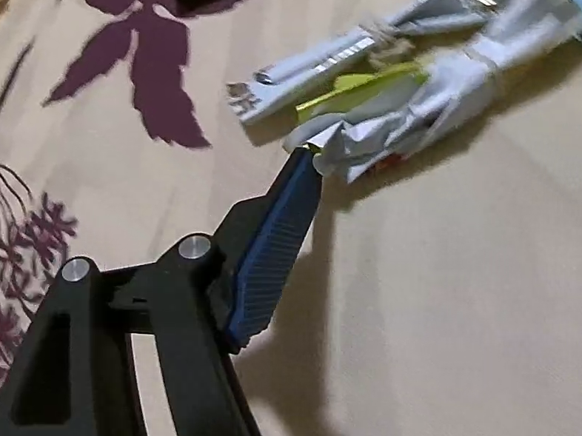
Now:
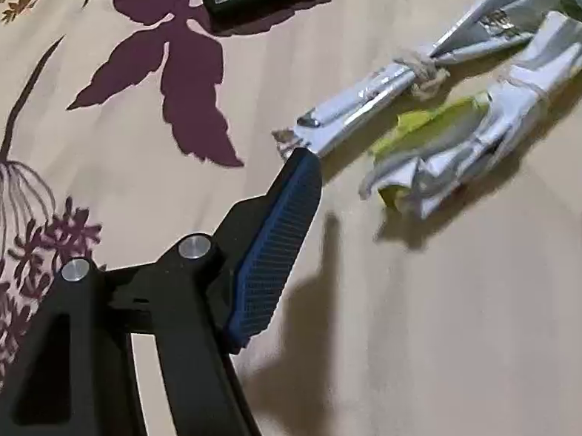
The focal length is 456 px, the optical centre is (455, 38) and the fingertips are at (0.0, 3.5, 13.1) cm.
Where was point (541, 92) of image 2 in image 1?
[494, 68]
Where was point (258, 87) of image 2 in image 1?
[223, 66]
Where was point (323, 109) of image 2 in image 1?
[274, 72]
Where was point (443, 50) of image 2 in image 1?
[407, 20]
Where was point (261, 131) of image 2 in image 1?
[228, 110]
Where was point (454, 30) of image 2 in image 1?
[421, 0]
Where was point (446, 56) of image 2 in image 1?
[409, 26]
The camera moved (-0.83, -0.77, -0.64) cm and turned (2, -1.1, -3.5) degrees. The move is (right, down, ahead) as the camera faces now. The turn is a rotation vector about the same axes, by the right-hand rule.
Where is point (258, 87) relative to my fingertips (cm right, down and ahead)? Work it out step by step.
Same point in image 1: (223, 66)
Lens distortion: too large to triangulate
Depth by eye ≈ 15.6 cm
Right of the camera ≈ -7.3 cm
Down from the camera ≈ 1.8 cm
From the fingertips = (right, down, depth) − fingertips = (-7.3, 1.8, 15.6) − (0.0, 3.5, 13.1) = (-7.3, -1.7, 2.5) cm
Between the fingers? no
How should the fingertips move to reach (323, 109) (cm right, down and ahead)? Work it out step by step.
Same point in image 1: (274, 72)
Lens distortion: too large to triangulate
Depth by eye ≈ 13.8 cm
Right of the camera ≈ -4.2 cm
Down from the camera ≈ 2.2 cm
From the fingertips = (right, down, depth) − fingertips = (-4.2, 2.2, 13.8) − (0.0, 3.5, 13.1) = (-4.2, -1.3, 0.7) cm
Between the fingers? maybe
